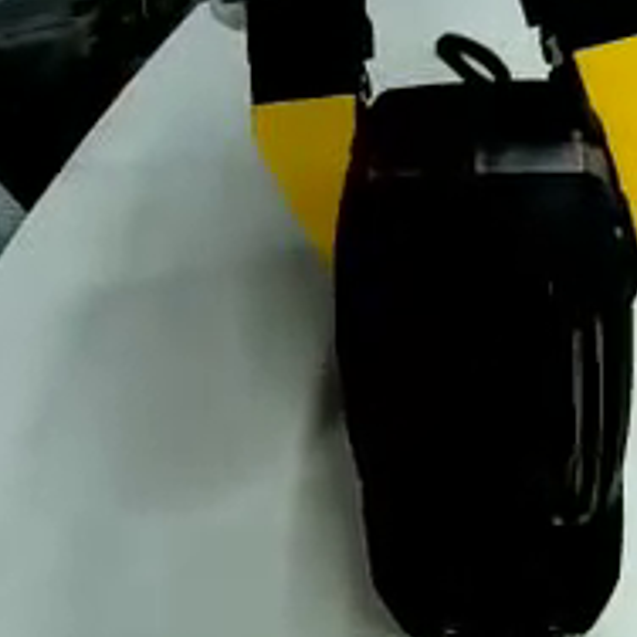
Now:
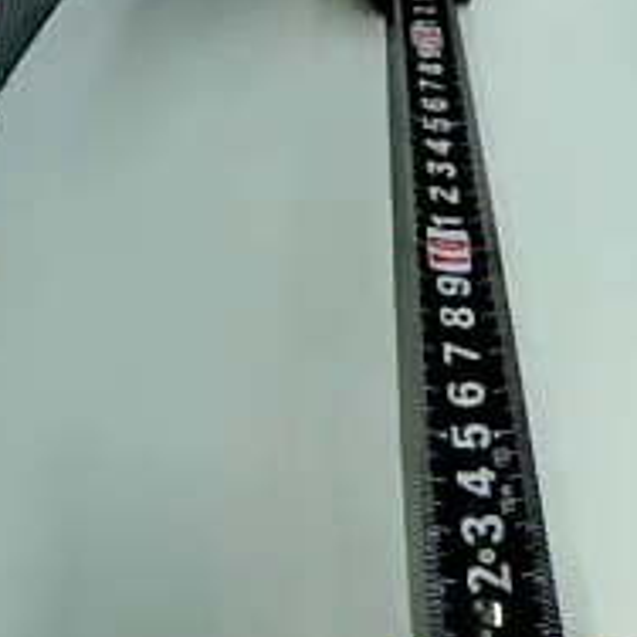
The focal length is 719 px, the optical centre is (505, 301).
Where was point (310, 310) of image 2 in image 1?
out of view
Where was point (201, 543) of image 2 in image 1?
out of view
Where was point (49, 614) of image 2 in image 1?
out of view
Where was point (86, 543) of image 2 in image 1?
out of view
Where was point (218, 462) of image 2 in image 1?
out of view
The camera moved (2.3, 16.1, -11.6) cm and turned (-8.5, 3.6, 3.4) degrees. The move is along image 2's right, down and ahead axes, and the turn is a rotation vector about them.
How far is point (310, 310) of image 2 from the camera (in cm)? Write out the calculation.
Same point in image 1: out of view, so can't triangulate
Depth by eye ≈ 18.0 cm
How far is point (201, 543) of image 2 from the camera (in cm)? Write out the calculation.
Same point in image 1: out of view, so can't triangulate
Depth by eye ≈ 14.4 cm
